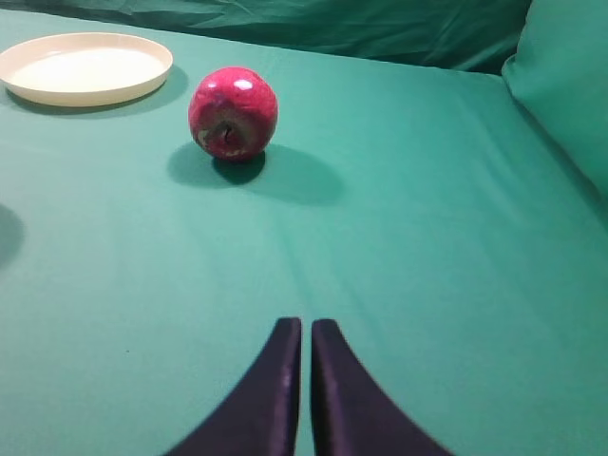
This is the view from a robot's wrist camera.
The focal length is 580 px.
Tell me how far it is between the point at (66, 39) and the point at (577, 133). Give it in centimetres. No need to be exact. Best guess: 56 cm.
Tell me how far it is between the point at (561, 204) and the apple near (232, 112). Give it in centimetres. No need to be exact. Best guess: 29 cm.
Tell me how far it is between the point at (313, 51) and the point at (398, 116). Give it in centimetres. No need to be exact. Best guess: 25 cm.
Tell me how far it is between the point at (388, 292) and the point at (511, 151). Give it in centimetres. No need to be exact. Best guess: 27 cm.
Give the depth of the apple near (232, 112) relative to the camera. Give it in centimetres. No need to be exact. The camera is 44 cm from the apple near (232, 112).
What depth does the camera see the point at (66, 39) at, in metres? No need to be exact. Roughly 0.68 m.
